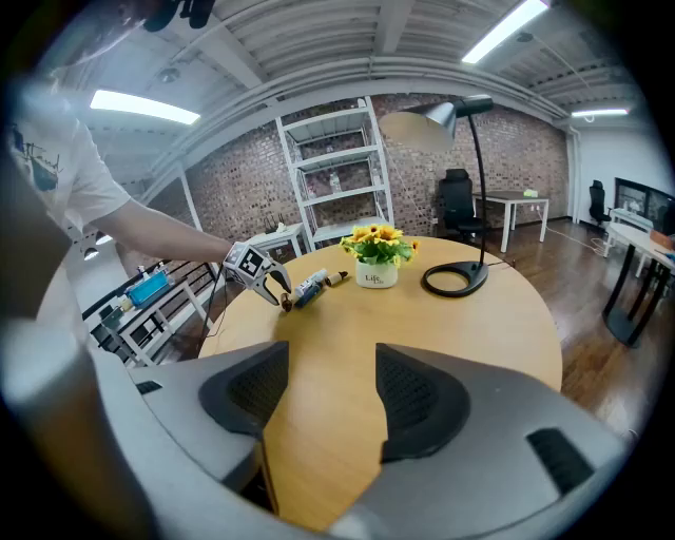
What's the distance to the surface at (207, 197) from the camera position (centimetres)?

About 233.8 centimetres

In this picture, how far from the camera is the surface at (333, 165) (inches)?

About 79.1 inches

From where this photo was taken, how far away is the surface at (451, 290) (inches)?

About 13.9 inches

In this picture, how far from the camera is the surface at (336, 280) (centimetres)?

About 51.8 centimetres

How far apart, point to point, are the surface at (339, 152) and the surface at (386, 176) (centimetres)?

About 55.7 centimetres

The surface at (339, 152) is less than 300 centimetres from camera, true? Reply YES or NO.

YES

